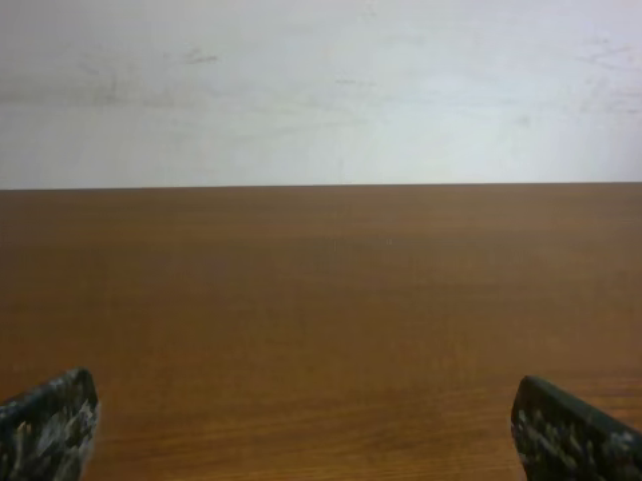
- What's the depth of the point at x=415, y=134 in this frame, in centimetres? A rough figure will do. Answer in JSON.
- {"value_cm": 62}
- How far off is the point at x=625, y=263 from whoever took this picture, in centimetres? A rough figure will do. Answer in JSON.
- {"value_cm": 49}
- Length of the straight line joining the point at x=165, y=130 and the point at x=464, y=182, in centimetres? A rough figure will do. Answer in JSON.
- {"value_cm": 44}
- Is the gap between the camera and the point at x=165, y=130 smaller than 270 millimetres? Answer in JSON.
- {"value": false}
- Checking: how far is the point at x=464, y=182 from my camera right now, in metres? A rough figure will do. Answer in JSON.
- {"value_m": 0.66}
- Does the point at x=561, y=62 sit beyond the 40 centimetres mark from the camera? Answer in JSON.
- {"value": true}
